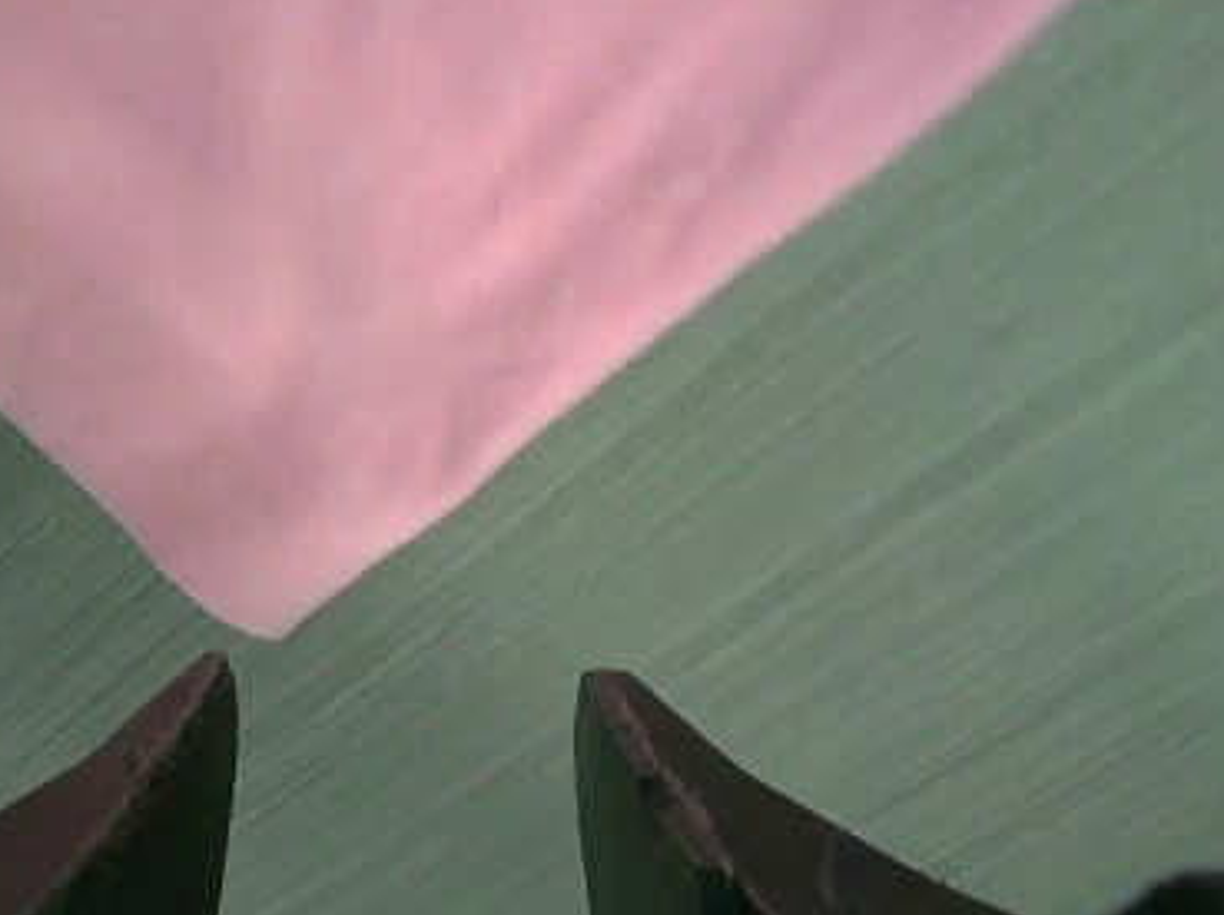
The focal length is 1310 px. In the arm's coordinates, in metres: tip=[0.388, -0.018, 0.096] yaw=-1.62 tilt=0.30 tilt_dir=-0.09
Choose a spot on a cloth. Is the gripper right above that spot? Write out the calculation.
Cloth: pixel (276, 101)
Spot straight below the gripper: (413, 363)
Offset right in the image ≈ -0.019 m
Offset up in the image ≈ 0.044 m
Image right, in the arm's axes = (cos(yaw), sin(yaw)) = (cos(-1.62), sin(-1.62)) = (-0.049, -0.999)
Image up, in the arm's axes = (-sin(yaw), cos(yaw)) = (0.999, -0.049)
Move = offset right · image right + offset up · image up = -0.019 · (-0.049, -0.999) + 0.044 · (0.999, -0.049) = (0.045, 0.017) m
Goal = tip + move = (0.388, -0.018) + (0.045, 0.017) = (0.433, -0.001) m
Distance to move = √(0.045² + 0.017²) = 0.048 m
Lined up (within 0.02 m)? 0.048 ≥ 0.02, so no
